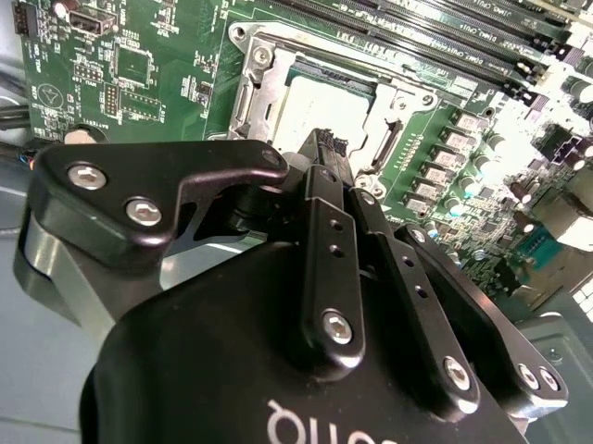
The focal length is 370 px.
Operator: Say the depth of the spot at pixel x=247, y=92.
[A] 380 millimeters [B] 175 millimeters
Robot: [B]
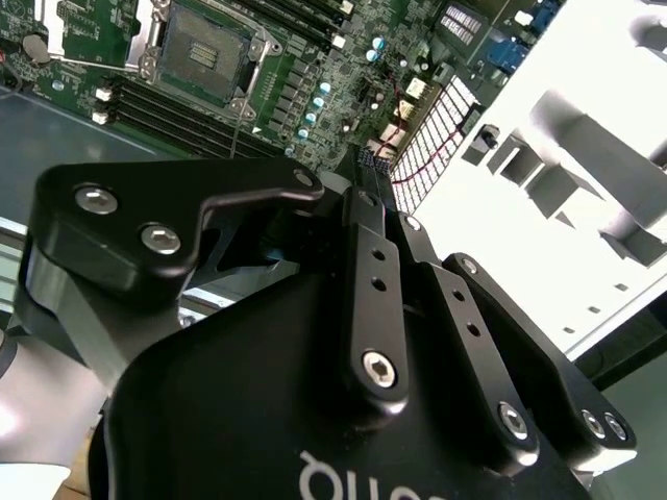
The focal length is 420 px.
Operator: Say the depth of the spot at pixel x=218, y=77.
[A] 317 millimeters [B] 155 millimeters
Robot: [A]
